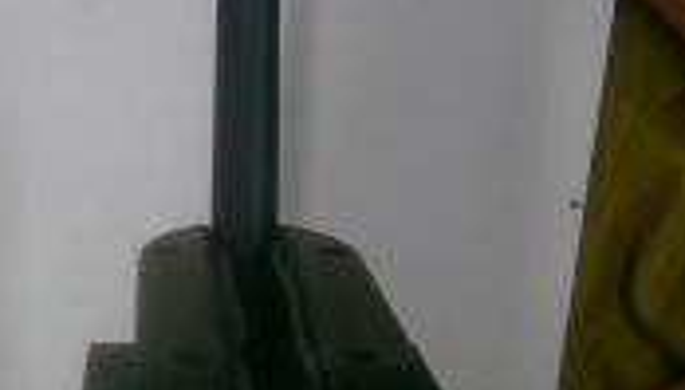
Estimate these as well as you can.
Q: If I'm looking through this camera, how far away is the spot at (171, 285), in centimeters?
A: Roughly 8.6 centimetres from the viewpoint.
Q: If I'm looking through this camera, how far away is the spot at (198, 191), in centimeters?
A: Roughly 17.7 centimetres from the viewpoint.
Q: If I'm looking through this camera, how far away is the spot at (293, 100), in centimeters?
A: Roughly 18.4 centimetres from the viewpoint.
Q: If I'm looking through this camera, how far away is the spot at (572, 179), in centimeters?
A: Roughly 19.8 centimetres from the viewpoint.
Q: If I'm looking through this camera, how far away is the spot at (379, 104), in centimeters?
A: Roughly 18.9 centimetres from the viewpoint.
